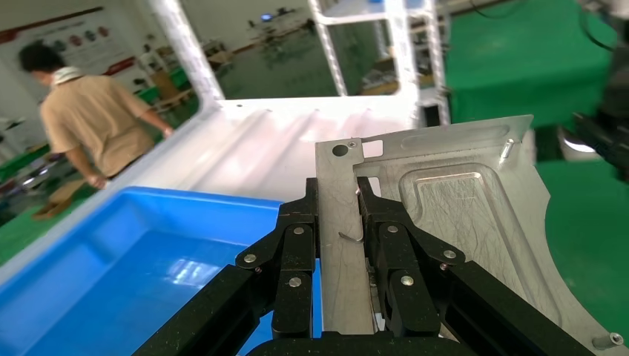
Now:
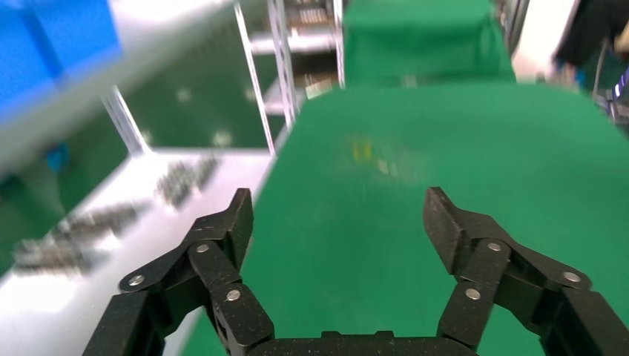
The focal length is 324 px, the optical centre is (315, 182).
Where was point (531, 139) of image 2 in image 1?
out of view
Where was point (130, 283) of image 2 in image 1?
on the gripper
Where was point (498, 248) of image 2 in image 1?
on the gripper
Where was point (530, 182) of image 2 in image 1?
out of view
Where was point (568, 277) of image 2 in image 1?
on the gripper
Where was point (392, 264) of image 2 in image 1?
out of view
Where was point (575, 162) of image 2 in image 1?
out of view
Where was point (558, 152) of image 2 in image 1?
out of view
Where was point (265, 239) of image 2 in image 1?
out of view
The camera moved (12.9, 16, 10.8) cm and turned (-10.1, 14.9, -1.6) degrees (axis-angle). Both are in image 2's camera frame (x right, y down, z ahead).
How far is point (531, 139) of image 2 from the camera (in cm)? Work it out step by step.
Same point in image 1: out of view, so can't triangulate
Depth by eye ≈ 45.5 cm
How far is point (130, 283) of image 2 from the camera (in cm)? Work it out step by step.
Same point in image 1: it moves with the camera, so can't triangulate
Depth by eye ≈ 9.8 cm
